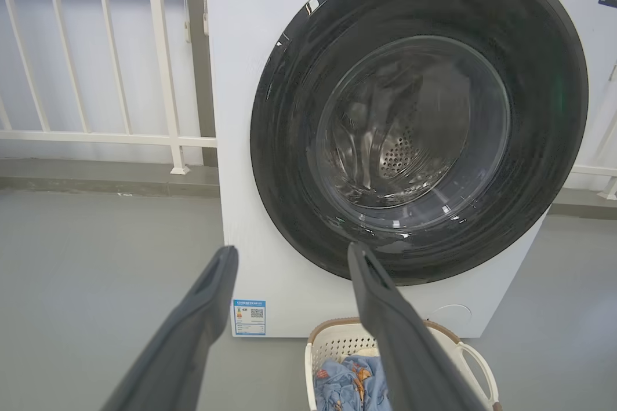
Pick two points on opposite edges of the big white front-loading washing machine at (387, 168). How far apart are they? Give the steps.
Real size ≈ 49.8 cm
Edges: (219, 168), (570, 168)
Size in the image = 570 − 219 = 351 px
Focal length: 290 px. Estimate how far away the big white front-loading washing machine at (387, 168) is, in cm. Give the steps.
Distance = focal length × real size ÷ size in the image = 290 × 49.8 ÷ 351 = 41.1 cm
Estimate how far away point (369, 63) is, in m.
0.377
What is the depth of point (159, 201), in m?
1.118
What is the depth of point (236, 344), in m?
0.598
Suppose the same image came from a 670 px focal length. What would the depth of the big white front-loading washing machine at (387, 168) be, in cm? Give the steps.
Distance = focal length × real size ÷ size in the image = 670 × 49.8 ÷ 351 = 95.1 cm
